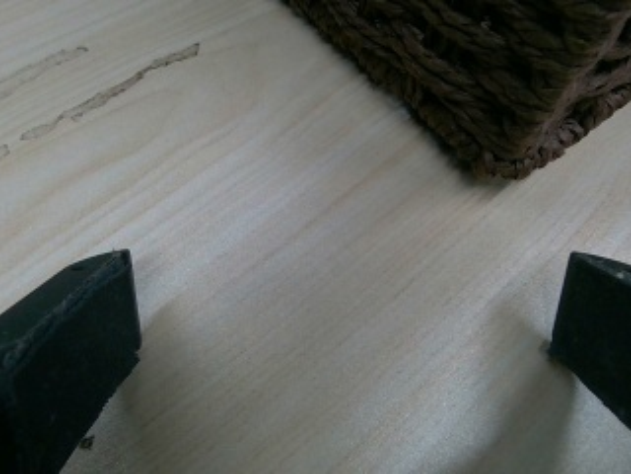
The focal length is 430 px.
Looking at this photo, what's the depth of the point at (549, 407)? -> ~9.6 cm
how far between the point at (401, 342) and the point at (592, 180) -> ~7.4 cm
closest to cam between the point at (411, 328) and the point at (176, 113)? -> the point at (411, 328)
